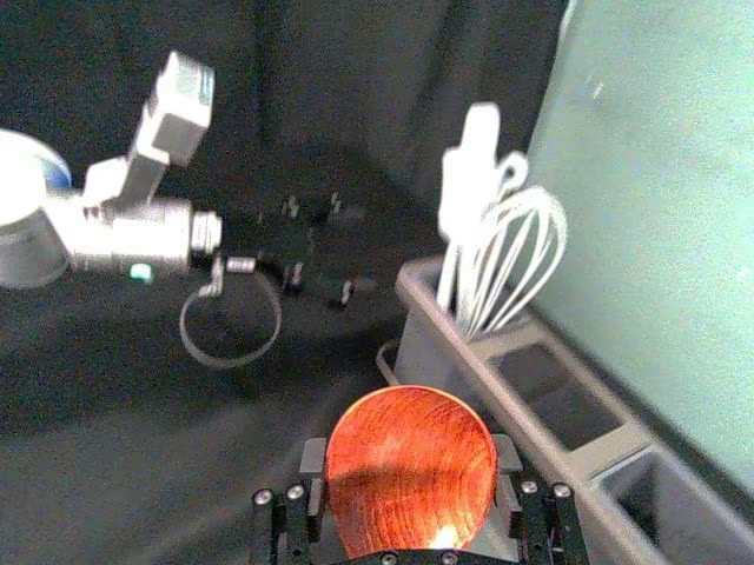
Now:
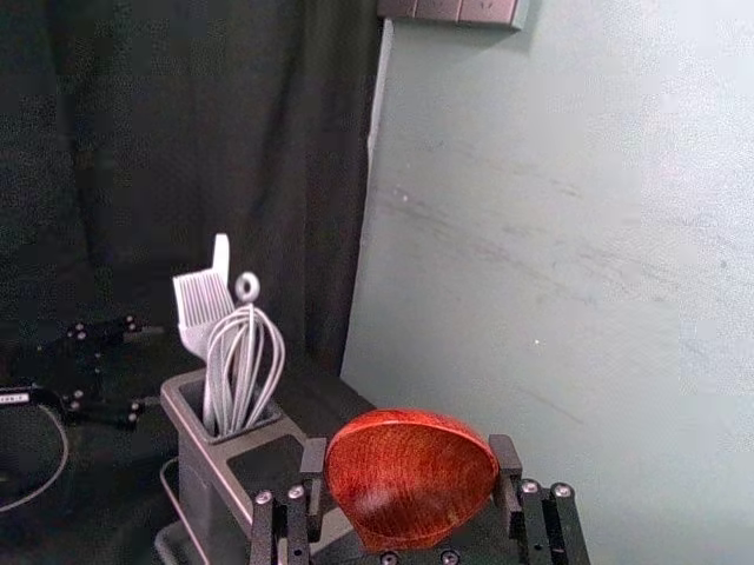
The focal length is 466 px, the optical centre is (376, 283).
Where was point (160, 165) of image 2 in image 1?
[336, 40]
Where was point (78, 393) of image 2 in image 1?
[298, 267]
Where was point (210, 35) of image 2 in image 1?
out of view
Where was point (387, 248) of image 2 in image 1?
[562, 148]
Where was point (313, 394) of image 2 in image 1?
hidden
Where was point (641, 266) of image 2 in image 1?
out of view
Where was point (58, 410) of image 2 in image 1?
[278, 280]
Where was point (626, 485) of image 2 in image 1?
out of view
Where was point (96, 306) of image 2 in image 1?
[271, 187]
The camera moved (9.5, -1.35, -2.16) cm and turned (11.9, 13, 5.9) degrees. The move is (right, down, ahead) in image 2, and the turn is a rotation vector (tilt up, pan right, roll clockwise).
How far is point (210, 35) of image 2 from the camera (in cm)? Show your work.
Match in image 1: out of view, so can't triangulate
Depth by eye ≈ 69.5 cm
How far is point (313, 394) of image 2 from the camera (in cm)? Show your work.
Match in image 1: hidden, so can't triangulate
Depth by eye ≈ 60.5 cm
